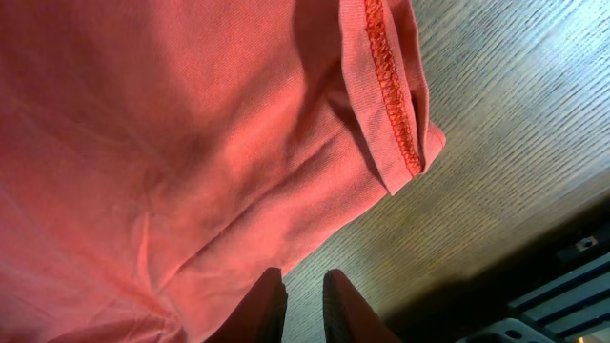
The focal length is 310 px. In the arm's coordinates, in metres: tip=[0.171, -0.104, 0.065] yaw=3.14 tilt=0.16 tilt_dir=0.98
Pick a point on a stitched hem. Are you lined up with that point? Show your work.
Stitched hem: at (386, 71)
Where the gripper would land: (315, 163)
Error right in the image ~ 0.024 m
Error up in the image ~ 0.053 m
Image right, in the arm's axes = (cos(yaw), sin(yaw)) = (cos(3.14), sin(3.14)) = (-1.000, 0.002)
Image up, in the arm's axes = (-sin(yaw), cos(yaw)) = (-0.002, -1.000)
Move = error right * image right + error up * image up = 0.024 * (-1.000, 0.002) + 0.053 * (-0.002, -1.000) = (-0.024, -0.053) m
Target = tip + move = (0.171, -0.104) + (-0.024, -0.053) = (0.147, -0.157) m
Distance to move = sqrt((-0.024)**2 + (-0.053)**2) = 0.058 m
Lined up (within 0.02 m)? 0.058 >= 0.02, so no
